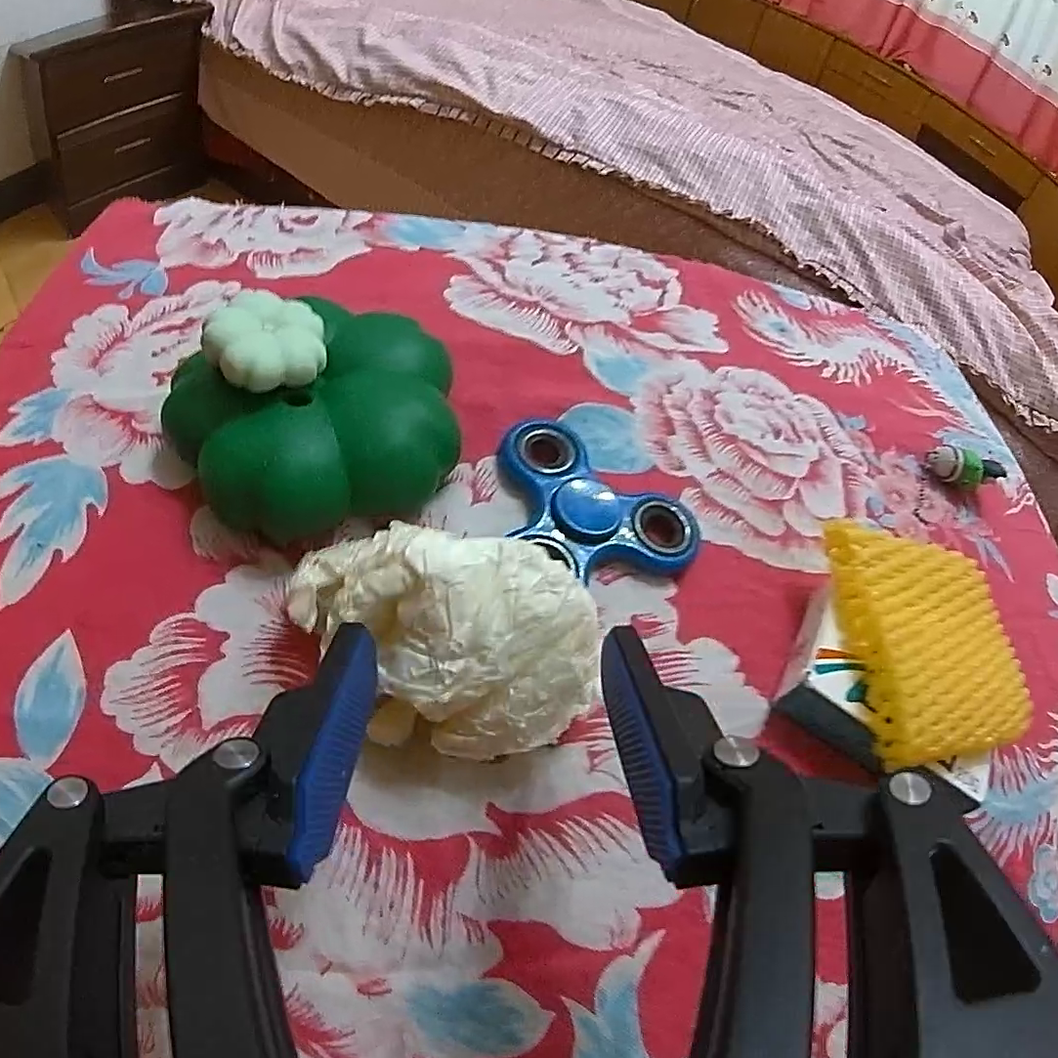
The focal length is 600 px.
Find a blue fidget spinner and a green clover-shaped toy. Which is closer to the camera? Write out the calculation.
Blue fidget spinner: at (595, 508), depth ~ 18.2 cm
Green clover-shaped toy: at (306, 424), depth ~ 15.9 cm
Compare the depths: 15.9 < 18.2
Closer: green clover-shaped toy
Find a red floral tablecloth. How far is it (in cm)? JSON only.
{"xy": [17, 620], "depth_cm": 13.1}
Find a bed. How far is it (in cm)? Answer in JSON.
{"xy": [599, 93], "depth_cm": 73.5}
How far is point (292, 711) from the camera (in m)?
0.09
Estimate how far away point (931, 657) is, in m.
0.14
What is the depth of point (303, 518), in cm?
15.4
